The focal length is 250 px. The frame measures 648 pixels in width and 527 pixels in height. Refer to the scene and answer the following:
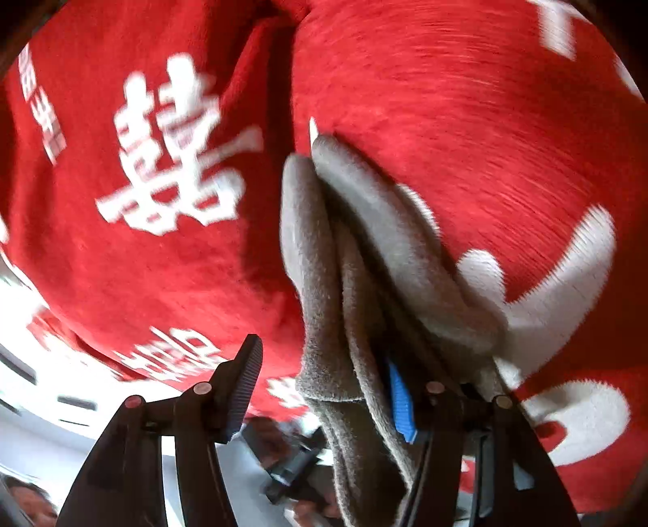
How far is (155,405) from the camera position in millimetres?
64

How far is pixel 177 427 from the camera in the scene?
52 millimetres

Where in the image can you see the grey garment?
(324, 260)
